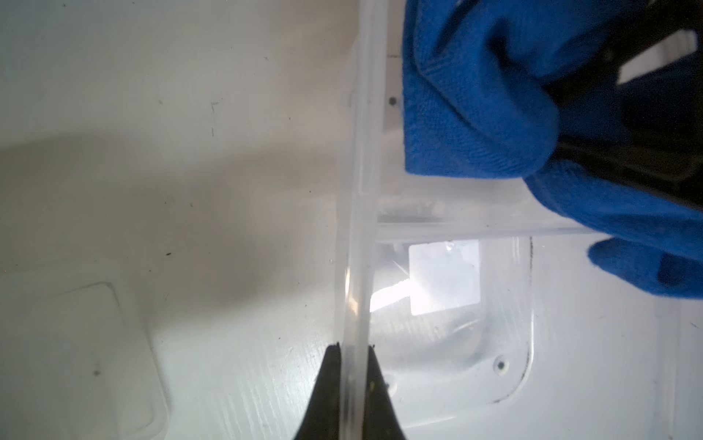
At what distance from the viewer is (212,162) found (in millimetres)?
144

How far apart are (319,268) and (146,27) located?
164mm

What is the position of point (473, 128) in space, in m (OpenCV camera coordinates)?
(0.039, -0.027, 0.078)

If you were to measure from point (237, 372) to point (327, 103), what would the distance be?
16.2 centimetres

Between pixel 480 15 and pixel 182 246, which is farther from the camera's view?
pixel 182 246

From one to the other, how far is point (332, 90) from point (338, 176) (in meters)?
0.05

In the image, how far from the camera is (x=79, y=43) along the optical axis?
5.29 inches

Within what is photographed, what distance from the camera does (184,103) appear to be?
0.14 m

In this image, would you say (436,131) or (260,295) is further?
(260,295)

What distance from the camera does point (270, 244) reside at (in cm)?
14.9

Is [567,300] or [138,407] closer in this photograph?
[138,407]

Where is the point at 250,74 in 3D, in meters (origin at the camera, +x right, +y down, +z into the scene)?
(-0.060, -0.082, 0.147)

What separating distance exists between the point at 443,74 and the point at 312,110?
0.321 ft

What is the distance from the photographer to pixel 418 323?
0.509 ft

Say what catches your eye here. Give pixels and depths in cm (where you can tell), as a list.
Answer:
- flat clear lid (95, 343)
- blue cloth (476, 114): 7.5 cm

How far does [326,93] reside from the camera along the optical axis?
0.15 meters

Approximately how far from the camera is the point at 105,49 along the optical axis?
0.447ft

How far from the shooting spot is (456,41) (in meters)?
0.07
